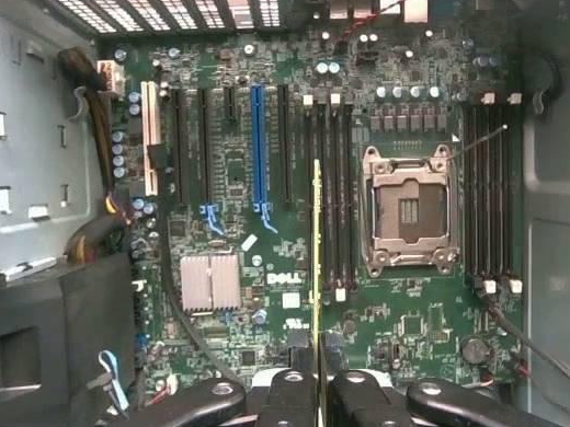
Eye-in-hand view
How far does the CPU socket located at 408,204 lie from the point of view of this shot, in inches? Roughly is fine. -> About 13 in.
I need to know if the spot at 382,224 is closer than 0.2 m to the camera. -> No.
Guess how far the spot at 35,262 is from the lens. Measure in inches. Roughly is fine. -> About 10 in.
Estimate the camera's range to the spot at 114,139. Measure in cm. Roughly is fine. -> About 33 cm.
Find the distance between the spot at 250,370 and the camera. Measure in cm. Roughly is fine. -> About 35 cm.
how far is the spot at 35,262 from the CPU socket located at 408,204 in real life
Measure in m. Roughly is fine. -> About 0.26 m.
